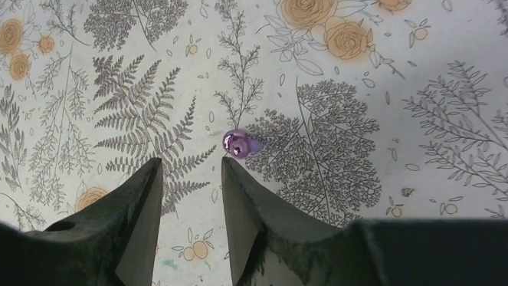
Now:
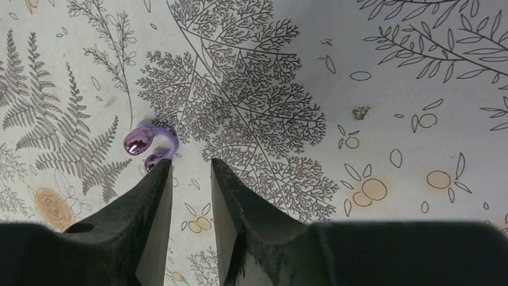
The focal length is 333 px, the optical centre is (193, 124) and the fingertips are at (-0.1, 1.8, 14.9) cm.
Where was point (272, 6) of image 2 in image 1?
[366, 108]
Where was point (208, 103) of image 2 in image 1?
[298, 156]
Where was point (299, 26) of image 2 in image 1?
[380, 125]
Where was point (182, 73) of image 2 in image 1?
[287, 130]
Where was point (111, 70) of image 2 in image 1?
[230, 112]
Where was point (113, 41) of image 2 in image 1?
[243, 93]
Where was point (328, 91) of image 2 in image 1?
[388, 171]
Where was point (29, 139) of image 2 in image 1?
[116, 142]
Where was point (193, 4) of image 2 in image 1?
[314, 91]
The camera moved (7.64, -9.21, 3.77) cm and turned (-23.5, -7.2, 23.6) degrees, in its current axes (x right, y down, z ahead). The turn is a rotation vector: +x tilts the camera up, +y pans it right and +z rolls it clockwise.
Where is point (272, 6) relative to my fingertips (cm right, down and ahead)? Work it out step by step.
Match in image 1: (366, 108)
Lens distortion: small
Corrected for the turn = (366, 108) rotated by (23.5, 7.2, -23.6) degrees = (399, -146)
Parallax in y = -146 - 6 = -152 px
Pixels from centre = -146 - 124 = -270 px
Depth = (focal length × move down - pixels from centre × move ahead) / parallax = (333 × (-9.21) - (-270) × 3.77) / (-152) = (-3066.93 - (-1017.9)) / (-152) = -2049.03 / (-152) = 13.5 cm
Right of the camera = (x - centre x) × depth / focal length = (272 - 193) × 13.5 / 333 = 3.2 cm
Down from the camera = (y - centre y) × depth / focal length = (6 - 124) × 13.5 / 333 = -4.8 cm
From the fingertips = (right, down, depth) - fingertips = (3.2, -4.8, 13.5) - (-0.1, 1.8, 14.9) = (3.3, -6.6, -1.4) cm
Would closing now pinch that exact spot? no
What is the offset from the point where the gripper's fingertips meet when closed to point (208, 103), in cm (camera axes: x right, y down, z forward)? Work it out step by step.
Match in image 1: (298, 156)
Lens distortion: small
Corrected for the turn = (298, 156) rotated by (23.5, 7.2, -23.6) degrees = (330, -44)
Parallax in y = -44 - 103 = -147 px
Pixels from centre = -44 - 124 = -168 px
Depth = (focal length × move down - pixels from centre × move ahead) / parallax = (333 × (-9.21) - (-168) × 3.77) / (-147) = (-3066.93 - (-633.36)) / (-147) = -2433.57 / (-147) = 16.6 cm
Right of the camera = (x - centre x) × depth / focal length = (208 - 193) × 16.6 / 333 = 0.7 cm
Down from the camera = (y - centre y) × depth / focal length = (103 - 124) × 16.6 / 333 = -1.0 cm
From the fingertips = (right, down, depth) - fingertips = (0.7, -1.0, 16.6) - (-0.1, 1.8, 14.9) = (0.8, -2.8, 1.7) cm
Would closing now pinch that exact spot? no
